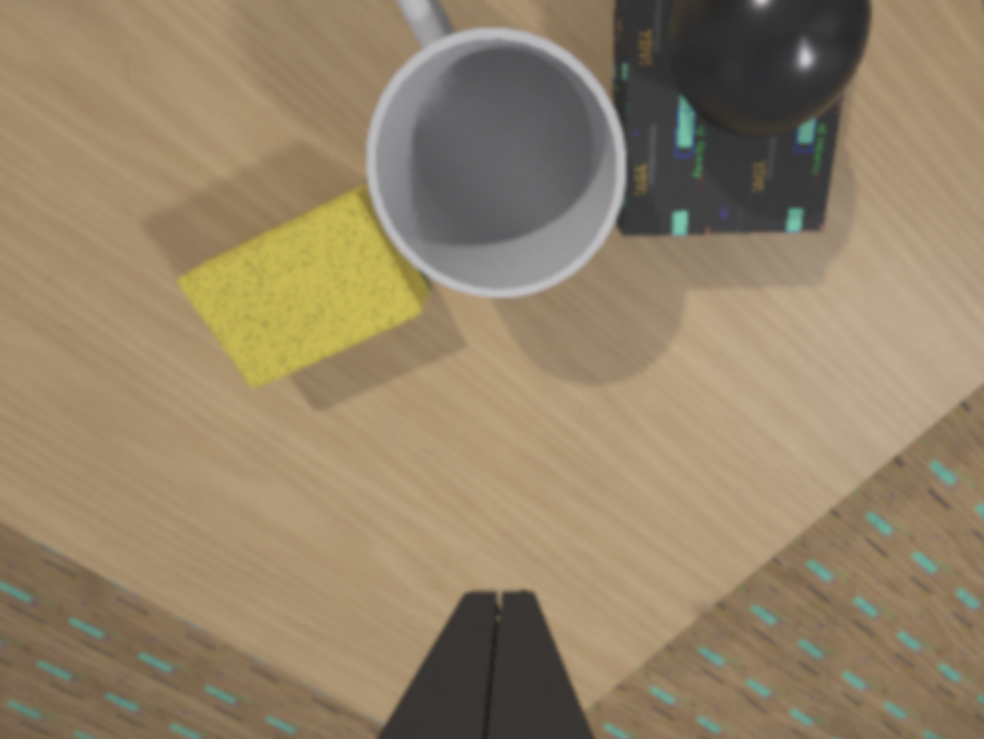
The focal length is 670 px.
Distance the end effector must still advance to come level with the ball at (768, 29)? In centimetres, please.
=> 12 cm.
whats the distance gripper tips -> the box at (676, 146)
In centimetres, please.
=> Roughly 21 cm.
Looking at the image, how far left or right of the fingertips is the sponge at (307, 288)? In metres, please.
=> Estimate: 0.10 m to the left.
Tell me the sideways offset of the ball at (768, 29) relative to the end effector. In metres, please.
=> I'd say 0.08 m to the right.
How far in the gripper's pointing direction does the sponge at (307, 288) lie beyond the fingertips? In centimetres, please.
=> Roughly 19 cm.
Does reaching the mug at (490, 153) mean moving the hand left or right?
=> Left!
